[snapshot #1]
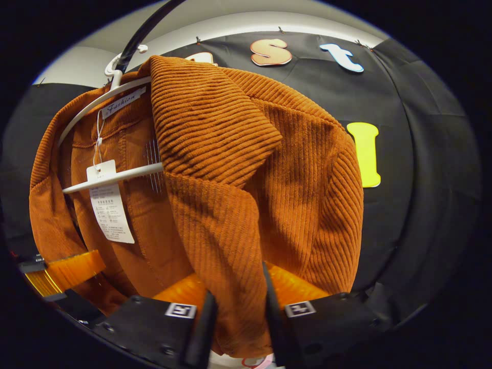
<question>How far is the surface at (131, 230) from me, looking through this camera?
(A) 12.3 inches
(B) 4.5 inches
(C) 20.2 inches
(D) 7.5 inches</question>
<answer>(B) 4.5 inches</answer>
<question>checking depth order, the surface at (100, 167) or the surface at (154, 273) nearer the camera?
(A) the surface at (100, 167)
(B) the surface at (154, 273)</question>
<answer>(A) the surface at (100, 167)</answer>
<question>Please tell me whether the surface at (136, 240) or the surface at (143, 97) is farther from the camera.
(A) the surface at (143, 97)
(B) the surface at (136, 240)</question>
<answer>(B) the surface at (136, 240)</answer>
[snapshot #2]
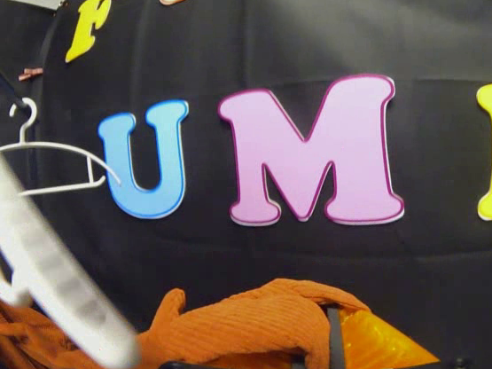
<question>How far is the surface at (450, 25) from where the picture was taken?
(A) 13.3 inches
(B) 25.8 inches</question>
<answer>(A) 13.3 inches</answer>
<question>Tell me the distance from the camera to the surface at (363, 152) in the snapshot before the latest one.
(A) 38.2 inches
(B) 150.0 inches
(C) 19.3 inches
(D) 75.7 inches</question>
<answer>(C) 19.3 inches</answer>
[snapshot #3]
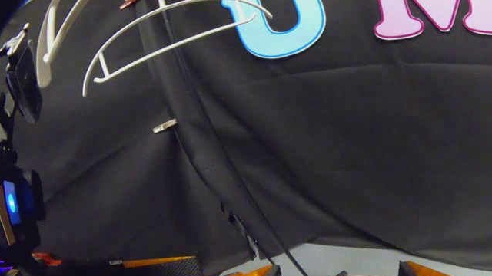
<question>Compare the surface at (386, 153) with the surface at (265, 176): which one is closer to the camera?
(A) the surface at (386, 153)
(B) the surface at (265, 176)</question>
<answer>(A) the surface at (386, 153)</answer>
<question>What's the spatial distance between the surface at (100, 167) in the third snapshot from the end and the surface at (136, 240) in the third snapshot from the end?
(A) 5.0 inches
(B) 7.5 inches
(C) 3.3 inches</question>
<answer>(C) 3.3 inches</answer>
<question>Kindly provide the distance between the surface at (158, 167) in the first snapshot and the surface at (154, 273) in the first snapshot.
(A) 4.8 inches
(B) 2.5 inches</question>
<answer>(A) 4.8 inches</answer>
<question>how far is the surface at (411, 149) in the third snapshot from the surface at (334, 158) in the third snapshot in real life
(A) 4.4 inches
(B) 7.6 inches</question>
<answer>(B) 7.6 inches</answer>
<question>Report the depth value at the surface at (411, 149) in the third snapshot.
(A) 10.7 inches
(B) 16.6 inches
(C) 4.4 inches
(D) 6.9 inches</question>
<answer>(B) 16.6 inches</answer>
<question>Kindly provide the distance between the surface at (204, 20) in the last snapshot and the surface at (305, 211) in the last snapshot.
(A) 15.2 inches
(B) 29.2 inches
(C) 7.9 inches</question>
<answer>(B) 29.2 inches</answer>
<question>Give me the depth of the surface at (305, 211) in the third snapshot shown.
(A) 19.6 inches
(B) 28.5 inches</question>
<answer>(B) 28.5 inches</answer>
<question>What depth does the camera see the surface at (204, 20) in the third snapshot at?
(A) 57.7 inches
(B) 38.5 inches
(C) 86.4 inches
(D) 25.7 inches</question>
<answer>(D) 25.7 inches</answer>
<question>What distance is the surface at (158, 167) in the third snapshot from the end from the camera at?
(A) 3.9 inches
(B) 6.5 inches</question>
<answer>(A) 3.9 inches</answer>
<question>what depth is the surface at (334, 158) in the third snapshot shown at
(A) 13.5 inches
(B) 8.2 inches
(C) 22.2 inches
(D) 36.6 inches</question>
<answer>(C) 22.2 inches</answer>
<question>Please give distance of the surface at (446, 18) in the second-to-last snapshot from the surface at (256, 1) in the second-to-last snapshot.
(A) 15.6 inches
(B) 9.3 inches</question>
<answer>(A) 15.6 inches</answer>
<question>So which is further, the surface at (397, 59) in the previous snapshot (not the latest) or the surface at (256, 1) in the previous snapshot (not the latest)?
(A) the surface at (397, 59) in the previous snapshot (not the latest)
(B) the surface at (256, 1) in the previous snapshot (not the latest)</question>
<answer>(B) the surface at (256, 1) in the previous snapshot (not the latest)</answer>
